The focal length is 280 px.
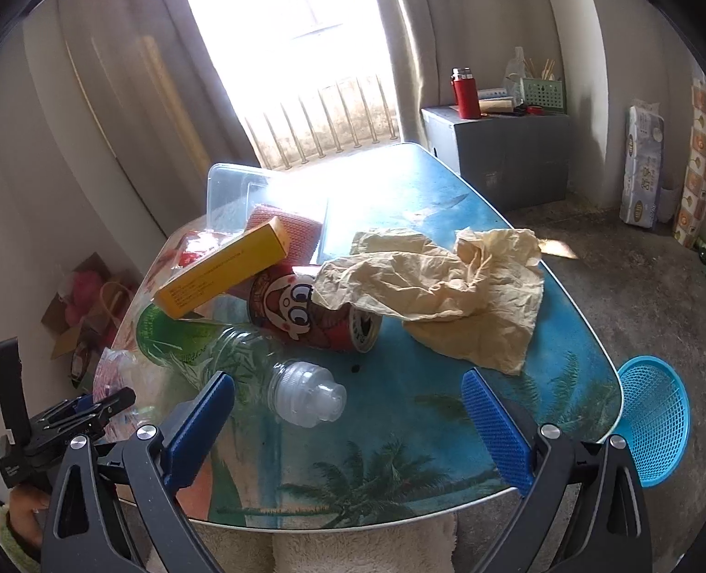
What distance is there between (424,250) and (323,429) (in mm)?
166

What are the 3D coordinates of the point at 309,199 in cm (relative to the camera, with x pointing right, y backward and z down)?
(-4.4, -27.7, -8.9)

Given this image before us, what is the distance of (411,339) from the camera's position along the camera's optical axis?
0.215 m

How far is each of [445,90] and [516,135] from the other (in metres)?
0.384

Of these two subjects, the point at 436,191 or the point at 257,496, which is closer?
the point at 257,496

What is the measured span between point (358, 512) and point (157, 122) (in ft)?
4.432

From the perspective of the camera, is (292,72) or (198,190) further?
(292,72)

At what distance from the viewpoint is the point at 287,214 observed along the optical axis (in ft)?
0.903

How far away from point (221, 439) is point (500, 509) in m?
0.213

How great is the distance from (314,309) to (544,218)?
1.151 m

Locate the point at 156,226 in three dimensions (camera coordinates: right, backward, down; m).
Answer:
(-0.967, -1.131, -0.308)

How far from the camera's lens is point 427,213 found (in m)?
0.328

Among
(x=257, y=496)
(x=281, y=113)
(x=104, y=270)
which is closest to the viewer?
(x=257, y=496)

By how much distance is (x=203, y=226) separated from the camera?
526 millimetres

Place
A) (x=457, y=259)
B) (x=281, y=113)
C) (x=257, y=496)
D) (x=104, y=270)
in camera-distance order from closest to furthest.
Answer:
(x=257, y=496) < (x=457, y=259) < (x=104, y=270) < (x=281, y=113)

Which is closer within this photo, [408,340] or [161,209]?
[408,340]

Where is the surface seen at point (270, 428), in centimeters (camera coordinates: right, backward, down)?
(-6.3, -19.1, 10.9)

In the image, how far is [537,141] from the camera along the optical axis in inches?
31.60

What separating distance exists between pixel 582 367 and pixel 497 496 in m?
0.111

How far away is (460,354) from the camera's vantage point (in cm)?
19.0

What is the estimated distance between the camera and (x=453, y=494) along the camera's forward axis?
12.8 centimetres

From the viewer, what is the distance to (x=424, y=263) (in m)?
0.218

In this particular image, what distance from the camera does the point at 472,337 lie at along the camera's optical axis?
0.630 feet
